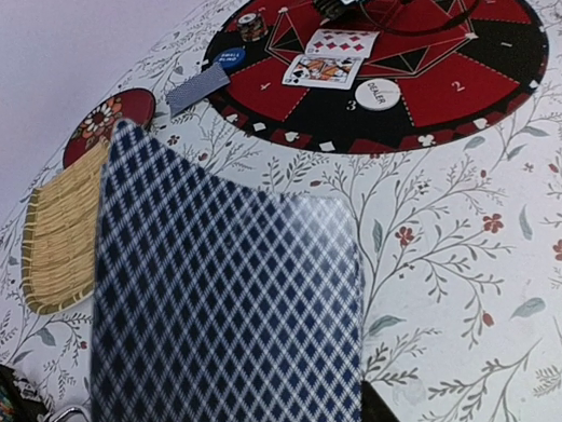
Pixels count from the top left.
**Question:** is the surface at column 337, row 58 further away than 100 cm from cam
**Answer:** no

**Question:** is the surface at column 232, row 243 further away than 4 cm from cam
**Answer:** yes

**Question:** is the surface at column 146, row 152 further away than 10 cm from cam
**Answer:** no

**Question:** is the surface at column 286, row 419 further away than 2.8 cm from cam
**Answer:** yes

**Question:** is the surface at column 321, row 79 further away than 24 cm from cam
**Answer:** yes

